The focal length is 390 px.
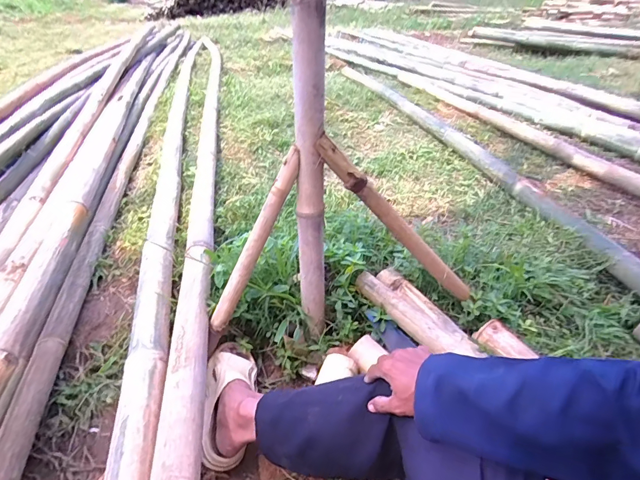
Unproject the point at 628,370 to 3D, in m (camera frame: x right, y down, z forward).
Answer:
(0.303, 0.128, 0.379)

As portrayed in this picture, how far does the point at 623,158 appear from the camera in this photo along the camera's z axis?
4.950ft

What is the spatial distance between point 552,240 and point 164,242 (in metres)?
1.155

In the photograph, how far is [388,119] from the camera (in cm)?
208.8

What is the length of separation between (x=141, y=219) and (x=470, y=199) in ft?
3.827

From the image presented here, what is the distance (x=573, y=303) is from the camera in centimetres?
102.3

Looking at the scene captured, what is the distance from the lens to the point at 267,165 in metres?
1.637

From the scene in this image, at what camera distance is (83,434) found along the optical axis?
0.798m

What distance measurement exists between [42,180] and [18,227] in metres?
0.273

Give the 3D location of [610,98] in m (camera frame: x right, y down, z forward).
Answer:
(1.332, -0.651, 1.771)

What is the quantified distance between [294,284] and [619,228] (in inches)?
42.27

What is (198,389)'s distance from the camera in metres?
0.695

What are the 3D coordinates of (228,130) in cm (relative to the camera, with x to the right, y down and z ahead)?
(-46.5, -55.6, 195.5)

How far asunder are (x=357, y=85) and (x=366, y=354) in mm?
2113

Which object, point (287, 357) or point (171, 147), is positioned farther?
point (171, 147)

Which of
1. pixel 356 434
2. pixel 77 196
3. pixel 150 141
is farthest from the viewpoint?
pixel 150 141

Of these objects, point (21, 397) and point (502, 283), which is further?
point (502, 283)

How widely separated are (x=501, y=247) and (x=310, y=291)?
611 millimetres

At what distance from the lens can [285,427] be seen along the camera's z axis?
67.6 cm

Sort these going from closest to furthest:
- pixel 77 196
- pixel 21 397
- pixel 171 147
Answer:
pixel 21 397
pixel 77 196
pixel 171 147

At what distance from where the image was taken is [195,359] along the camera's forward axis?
73.8 centimetres

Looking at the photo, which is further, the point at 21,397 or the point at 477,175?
the point at 477,175

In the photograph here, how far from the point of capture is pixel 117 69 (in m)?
2.398
